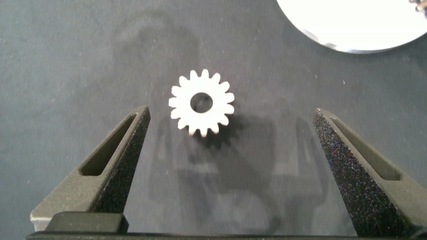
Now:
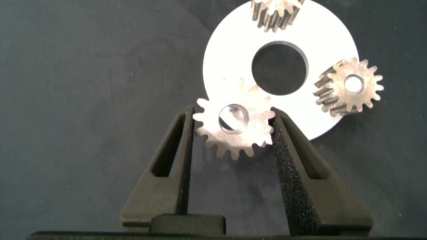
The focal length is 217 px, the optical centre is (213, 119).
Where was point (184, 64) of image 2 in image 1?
out of view
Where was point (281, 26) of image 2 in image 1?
out of view
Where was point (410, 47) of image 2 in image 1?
out of view
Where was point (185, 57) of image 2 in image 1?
out of view
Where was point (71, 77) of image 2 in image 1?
out of view
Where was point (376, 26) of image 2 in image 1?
out of view
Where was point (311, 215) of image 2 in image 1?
on the gripper
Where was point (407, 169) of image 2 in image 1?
out of view
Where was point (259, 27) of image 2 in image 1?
out of view
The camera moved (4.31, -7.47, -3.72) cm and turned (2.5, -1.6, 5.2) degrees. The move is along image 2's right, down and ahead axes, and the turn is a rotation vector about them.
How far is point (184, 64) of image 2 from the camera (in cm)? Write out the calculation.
Match in image 1: out of view, so can't triangulate
Depth by eye ~ 21.2 cm
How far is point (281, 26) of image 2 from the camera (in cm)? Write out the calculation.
Match in image 1: out of view, so can't triangulate
Depth by eye ~ 19.7 cm
